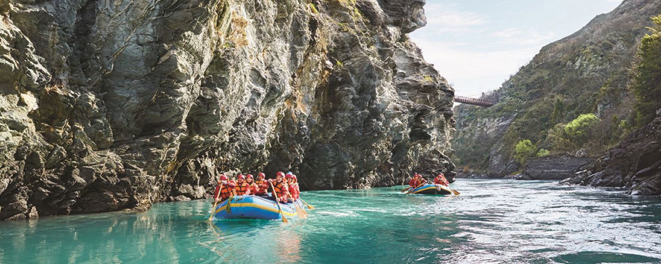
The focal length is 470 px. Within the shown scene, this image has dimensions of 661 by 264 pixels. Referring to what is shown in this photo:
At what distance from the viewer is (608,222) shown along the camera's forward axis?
1529cm

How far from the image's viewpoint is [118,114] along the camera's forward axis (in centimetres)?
1717

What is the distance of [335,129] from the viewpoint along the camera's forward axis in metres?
39.1

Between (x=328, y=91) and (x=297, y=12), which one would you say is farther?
(x=328, y=91)

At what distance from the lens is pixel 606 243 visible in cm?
1132

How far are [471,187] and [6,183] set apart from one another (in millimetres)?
43249

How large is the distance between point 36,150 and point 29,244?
13.9ft

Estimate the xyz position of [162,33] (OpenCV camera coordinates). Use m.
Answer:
(-6.04, -3.56, 16.91)

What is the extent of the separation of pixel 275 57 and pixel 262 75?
7.95 ft

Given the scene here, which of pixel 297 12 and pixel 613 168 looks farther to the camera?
pixel 613 168

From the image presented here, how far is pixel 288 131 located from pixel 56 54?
20.8 meters

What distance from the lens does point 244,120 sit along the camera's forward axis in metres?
26.3

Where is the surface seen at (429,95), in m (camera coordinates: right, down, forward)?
(11.29, -4.17, 52.61)

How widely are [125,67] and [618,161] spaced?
3720 cm

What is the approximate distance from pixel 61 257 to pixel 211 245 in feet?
10.0

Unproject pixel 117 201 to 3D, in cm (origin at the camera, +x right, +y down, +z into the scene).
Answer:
(-808, 264, 1791)

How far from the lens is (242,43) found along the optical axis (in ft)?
77.2

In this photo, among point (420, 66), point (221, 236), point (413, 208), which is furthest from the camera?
point (420, 66)

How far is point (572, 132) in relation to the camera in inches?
3071

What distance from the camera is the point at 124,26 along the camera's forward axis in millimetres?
16447

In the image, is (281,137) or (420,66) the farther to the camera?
(420,66)

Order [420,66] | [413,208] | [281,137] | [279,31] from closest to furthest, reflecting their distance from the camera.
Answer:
[413,208]
[279,31]
[281,137]
[420,66]

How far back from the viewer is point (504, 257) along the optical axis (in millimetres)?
9736
